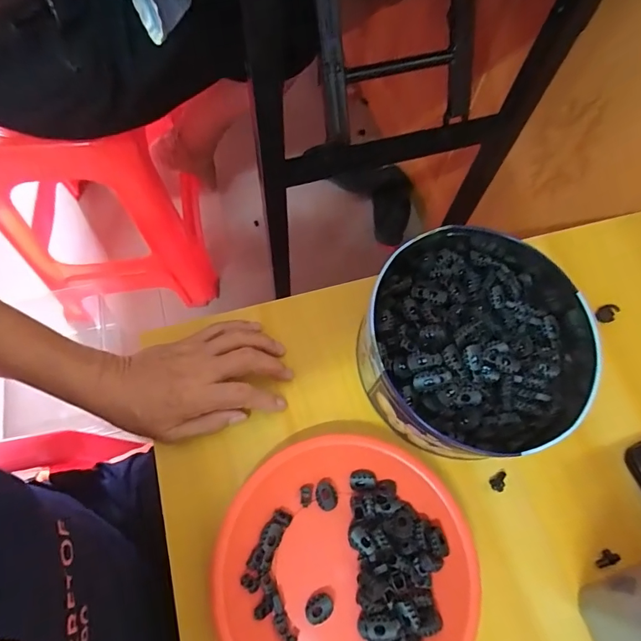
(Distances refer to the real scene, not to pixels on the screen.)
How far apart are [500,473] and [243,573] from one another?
0.747 ft

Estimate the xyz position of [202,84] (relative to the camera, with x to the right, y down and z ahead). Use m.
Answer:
(-0.156, -0.312, 0.559)

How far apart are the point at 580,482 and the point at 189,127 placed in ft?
2.64

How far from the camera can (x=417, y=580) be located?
0.33 metres

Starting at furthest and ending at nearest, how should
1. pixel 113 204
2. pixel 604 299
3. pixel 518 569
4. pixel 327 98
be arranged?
pixel 113 204, pixel 327 98, pixel 604 299, pixel 518 569

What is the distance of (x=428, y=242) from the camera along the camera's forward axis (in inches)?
15.72

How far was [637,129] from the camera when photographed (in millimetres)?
520

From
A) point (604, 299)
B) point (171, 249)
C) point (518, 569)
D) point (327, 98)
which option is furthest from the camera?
point (171, 249)

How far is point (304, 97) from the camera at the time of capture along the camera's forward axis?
75.3cm

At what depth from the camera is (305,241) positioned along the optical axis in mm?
1251

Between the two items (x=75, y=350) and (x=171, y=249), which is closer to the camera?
(x=75, y=350)

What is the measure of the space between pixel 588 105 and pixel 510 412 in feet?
1.49

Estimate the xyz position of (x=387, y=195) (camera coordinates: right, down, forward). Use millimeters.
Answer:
(180, -334, 1135)

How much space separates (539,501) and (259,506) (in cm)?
23.9

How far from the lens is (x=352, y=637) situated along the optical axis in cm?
32.5

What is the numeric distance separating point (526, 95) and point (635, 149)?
0.15 metres

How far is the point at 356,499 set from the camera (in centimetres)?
35.2

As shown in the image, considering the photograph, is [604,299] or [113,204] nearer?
[604,299]

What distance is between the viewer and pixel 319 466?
36.2 centimetres

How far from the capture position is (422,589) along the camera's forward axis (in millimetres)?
328

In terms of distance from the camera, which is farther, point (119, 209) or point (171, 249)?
point (119, 209)

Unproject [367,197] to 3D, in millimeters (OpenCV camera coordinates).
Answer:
(127, -333, 1150)

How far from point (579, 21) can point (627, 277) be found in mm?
287
